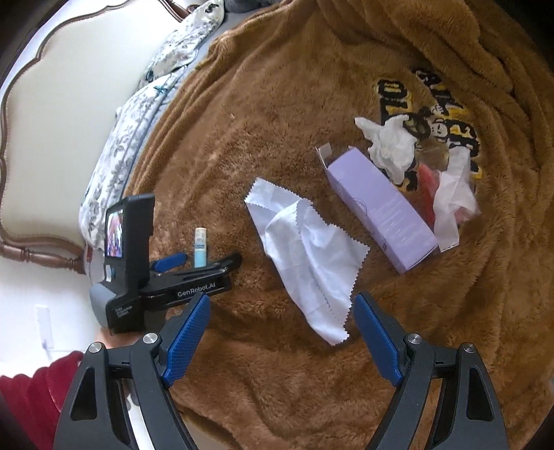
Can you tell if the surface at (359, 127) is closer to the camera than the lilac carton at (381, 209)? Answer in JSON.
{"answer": false}

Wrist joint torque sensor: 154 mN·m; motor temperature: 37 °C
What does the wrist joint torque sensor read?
The wrist joint torque sensor reads 154 mN·m.

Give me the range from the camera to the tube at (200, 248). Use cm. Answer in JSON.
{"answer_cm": 27.0}

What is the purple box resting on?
The purple box is resting on a fuzzy brown blanket.

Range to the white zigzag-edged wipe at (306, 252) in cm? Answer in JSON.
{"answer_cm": 18.5}

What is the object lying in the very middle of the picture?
A white zigzag-edged cloth

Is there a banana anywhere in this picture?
No, there is no banana in the picture.

